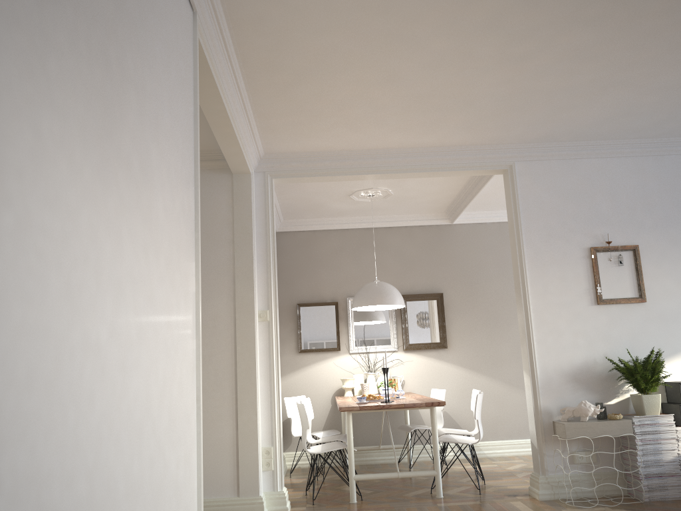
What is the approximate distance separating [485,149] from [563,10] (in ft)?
6.11

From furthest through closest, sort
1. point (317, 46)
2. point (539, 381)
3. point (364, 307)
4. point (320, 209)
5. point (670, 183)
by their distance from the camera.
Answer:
point (320, 209), point (364, 307), point (670, 183), point (539, 381), point (317, 46)

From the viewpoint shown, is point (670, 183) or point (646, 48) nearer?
point (646, 48)

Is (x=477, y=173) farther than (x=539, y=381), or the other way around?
(x=477, y=173)

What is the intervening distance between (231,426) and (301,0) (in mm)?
2964

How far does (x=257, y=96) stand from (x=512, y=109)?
1788mm

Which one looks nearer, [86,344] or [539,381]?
[86,344]

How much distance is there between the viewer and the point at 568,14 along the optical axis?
305cm

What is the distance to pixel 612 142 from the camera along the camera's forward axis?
487cm

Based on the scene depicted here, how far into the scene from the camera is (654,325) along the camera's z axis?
4697 mm

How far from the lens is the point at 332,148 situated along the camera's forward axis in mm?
4717

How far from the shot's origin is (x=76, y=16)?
4.38ft

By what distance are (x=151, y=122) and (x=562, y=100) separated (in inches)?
122

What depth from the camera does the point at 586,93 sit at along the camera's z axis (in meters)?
3.98

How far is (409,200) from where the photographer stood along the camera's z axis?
6333 mm

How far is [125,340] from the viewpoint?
1565 mm

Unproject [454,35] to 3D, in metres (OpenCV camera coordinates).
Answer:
(0.62, -1.24, 3.19)

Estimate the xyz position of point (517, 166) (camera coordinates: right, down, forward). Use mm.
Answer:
(1468, -816, 4904)

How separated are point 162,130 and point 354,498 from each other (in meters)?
3.57

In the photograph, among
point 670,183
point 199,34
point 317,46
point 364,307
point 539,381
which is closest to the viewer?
point 199,34

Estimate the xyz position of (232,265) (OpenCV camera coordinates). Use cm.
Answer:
(-84, 0, 457)

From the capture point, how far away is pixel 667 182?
491cm

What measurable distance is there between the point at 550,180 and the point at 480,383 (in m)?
2.73
